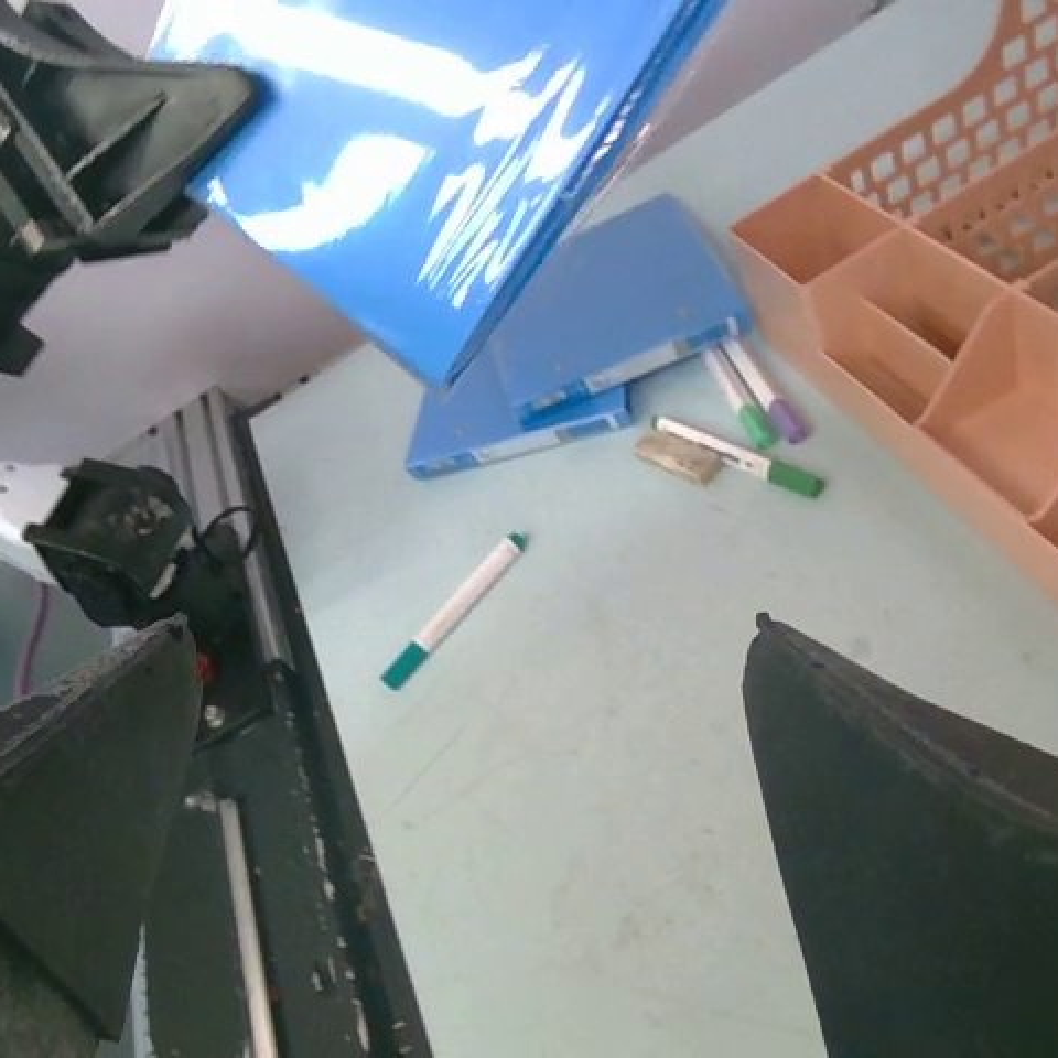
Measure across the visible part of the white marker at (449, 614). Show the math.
True size: about 12.3 cm
Edge pixels: (387, 684), (522, 535)
Size in the image = sqrt((522 - 387)^2 + (684 - 535)^2) = 201 px
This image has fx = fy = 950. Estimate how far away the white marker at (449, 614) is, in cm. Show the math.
Distance from the camera = focal length * true size / size in the image = 950 * 12.3 / 201 = 58.1 cm
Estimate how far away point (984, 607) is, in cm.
44.3
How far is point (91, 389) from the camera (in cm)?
87.1
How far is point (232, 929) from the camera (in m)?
0.51
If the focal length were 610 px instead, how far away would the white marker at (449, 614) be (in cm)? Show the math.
Distance from the camera = focal length * true size / size in the image = 610 * 12.3 / 201 = 37.3 cm
